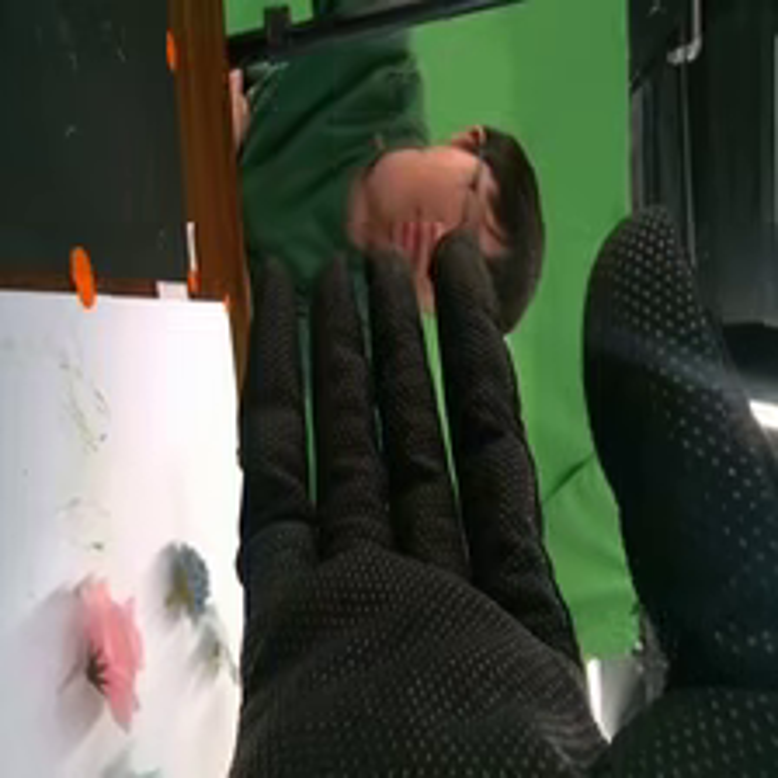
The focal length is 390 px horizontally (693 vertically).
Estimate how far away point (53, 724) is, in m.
0.195
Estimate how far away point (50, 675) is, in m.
0.195
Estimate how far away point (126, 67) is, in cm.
27.8
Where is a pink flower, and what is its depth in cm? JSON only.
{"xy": [116, 651], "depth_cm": 20.4}
